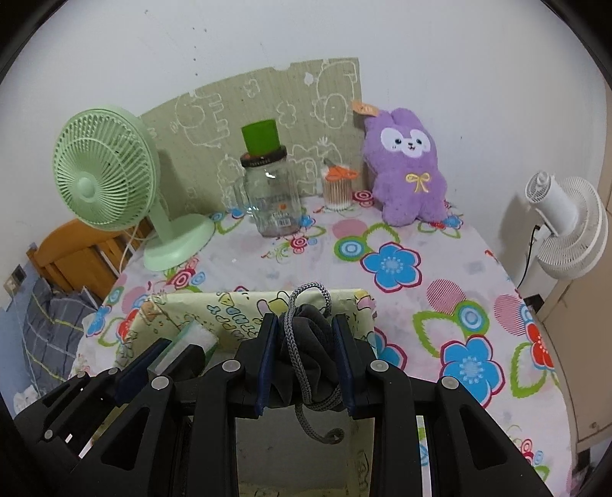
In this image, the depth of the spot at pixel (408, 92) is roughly 13.2 in.
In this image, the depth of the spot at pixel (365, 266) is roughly 12.2 in.
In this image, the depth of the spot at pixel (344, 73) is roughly 12.8 in.
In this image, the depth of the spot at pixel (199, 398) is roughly 2.3 in.
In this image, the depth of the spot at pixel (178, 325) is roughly 8.0 in.
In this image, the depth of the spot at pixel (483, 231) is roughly 21.4 in.
